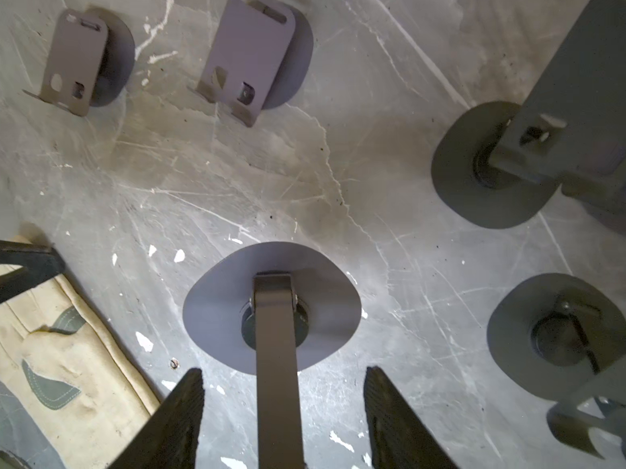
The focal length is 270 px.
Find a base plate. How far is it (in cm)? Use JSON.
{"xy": [500, 206], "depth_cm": 20.3}
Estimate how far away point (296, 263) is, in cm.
12.1
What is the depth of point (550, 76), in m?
0.128
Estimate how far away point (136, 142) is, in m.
0.263
